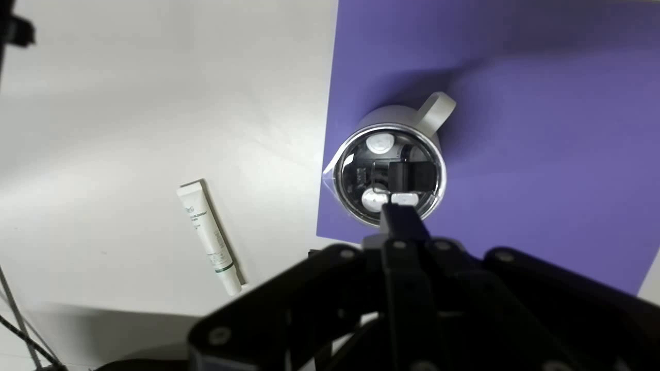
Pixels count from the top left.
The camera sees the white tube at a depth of 43.3 centimetres.
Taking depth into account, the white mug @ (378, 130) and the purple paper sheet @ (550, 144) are 18.0 centimetres apart.
